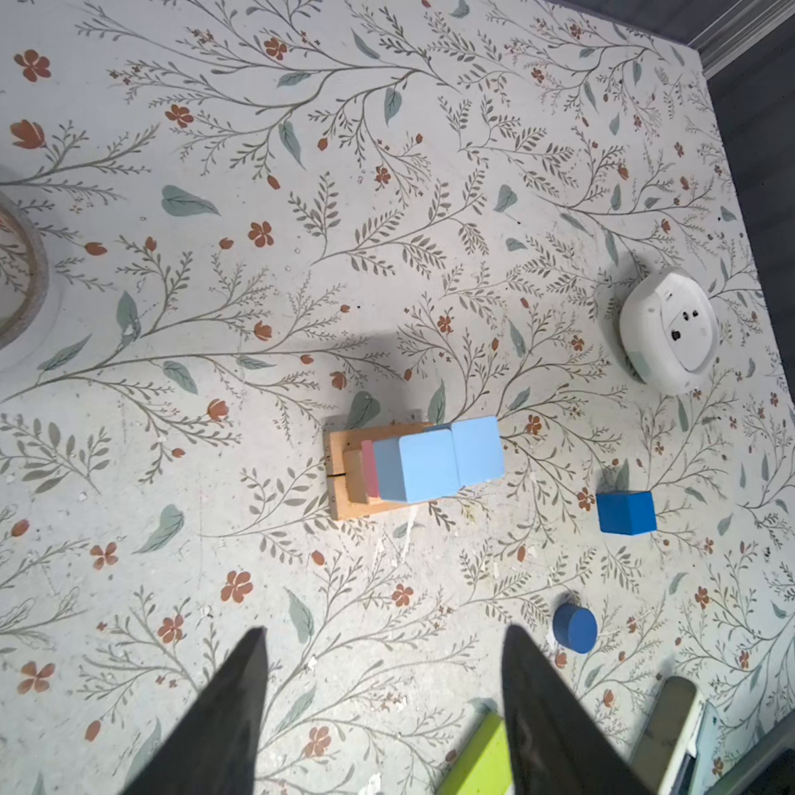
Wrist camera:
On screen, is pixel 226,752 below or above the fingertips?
In the picture, pixel 226,752 is below the fingertips.
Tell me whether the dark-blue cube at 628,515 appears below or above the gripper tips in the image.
In the image, the dark-blue cube at 628,515 is above the gripper tips.
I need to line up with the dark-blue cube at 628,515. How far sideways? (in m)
Best guess: 0.196 m to the right.
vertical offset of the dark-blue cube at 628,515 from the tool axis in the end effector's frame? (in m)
Shift 0.147 m down.
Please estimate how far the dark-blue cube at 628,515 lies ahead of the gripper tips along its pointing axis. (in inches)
Something like 8.3 in.
